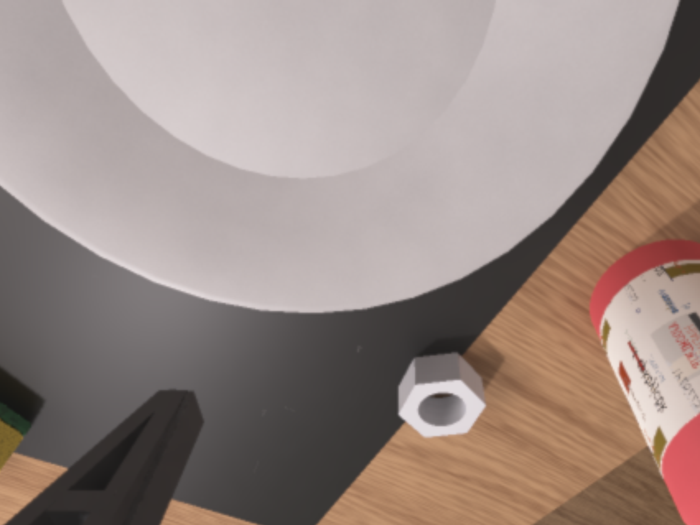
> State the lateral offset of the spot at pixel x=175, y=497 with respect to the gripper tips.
left 14.0 centimetres
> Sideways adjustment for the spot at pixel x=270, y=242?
left 6.2 centimetres
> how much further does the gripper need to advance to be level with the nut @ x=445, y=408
10.5 centimetres
